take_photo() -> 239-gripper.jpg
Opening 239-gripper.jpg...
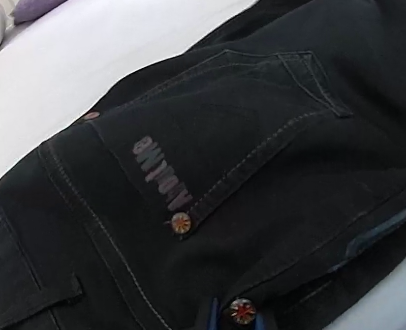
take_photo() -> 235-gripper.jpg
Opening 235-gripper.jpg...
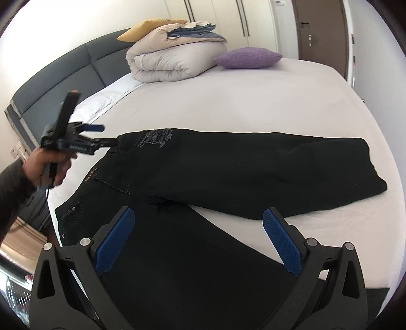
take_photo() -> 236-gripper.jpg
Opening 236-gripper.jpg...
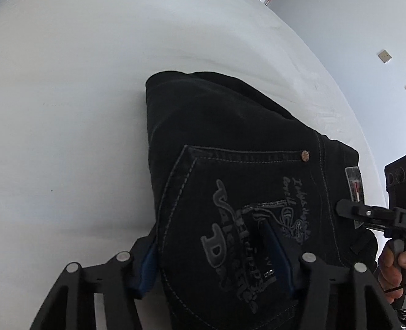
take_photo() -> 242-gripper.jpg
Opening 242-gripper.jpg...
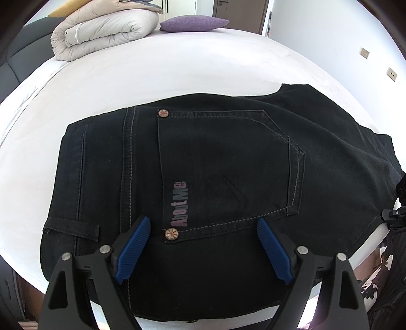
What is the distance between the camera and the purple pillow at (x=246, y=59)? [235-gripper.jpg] The depth is 84.2 centimeters.
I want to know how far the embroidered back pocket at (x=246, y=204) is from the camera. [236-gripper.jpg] Its depth is about 10.9 centimeters.
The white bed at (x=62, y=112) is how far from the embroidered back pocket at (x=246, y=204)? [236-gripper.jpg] Around 15.1 centimeters, point to point.
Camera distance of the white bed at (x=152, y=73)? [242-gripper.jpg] The white bed at (x=152, y=73) sits about 26.5 centimeters away.
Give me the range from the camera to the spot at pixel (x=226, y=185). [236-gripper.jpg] Depth: 10.7 centimeters.
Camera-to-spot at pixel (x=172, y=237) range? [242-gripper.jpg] Maybe 10.6 centimeters.
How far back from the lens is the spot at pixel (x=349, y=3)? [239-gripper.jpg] Roughly 20.4 centimeters.
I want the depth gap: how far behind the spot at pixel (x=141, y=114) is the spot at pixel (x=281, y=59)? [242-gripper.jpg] It's 24.8 centimeters farther away.
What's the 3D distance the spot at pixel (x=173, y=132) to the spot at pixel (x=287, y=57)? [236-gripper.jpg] I'd say 38.1 centimeters.
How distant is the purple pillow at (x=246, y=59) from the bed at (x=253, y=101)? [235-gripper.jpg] Close to 55.8 centimeters.
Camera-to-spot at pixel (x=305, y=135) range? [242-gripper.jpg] 14.8 centimeters.
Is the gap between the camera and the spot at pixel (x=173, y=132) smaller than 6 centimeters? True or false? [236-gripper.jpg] false
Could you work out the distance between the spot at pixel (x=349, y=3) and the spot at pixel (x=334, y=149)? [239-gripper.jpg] Around 14.5 centimeters.
